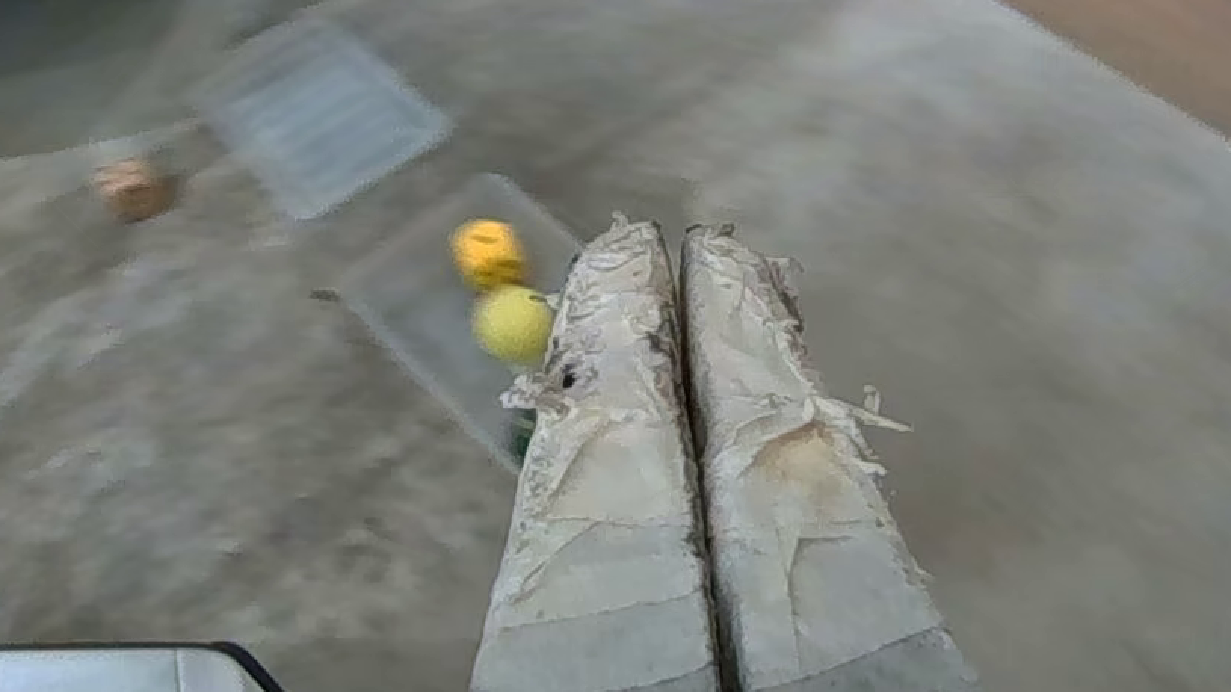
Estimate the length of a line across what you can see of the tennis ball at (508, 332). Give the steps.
Actual span ≈ 6.3 cm
Opposite edges: (501, 359), (522, 288)
Apparent span = √((522 − 501)² + (359 − 288)²) = 74 px
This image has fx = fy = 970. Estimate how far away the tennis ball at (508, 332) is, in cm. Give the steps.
Depth = focal length × actual span / apparent span = 970 × 6.3 / 74 = 82.6 cm
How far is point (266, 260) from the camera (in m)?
0.958
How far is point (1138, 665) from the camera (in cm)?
68.2
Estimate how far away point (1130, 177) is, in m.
0.932
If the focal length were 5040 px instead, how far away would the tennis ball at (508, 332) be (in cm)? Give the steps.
Depth = focal length × actual span / apparent span = 5040 × 6.3 / 74 = 429.1 cm
